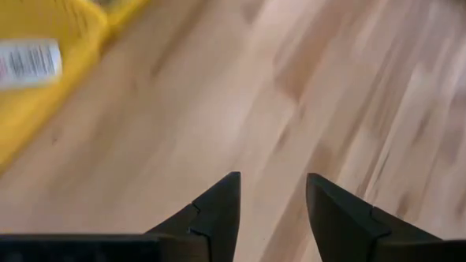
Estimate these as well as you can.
how far is the hand from the yellow bin at (x=67, y=27) at the finger tips
Report lengths in mm.
Answer:
213
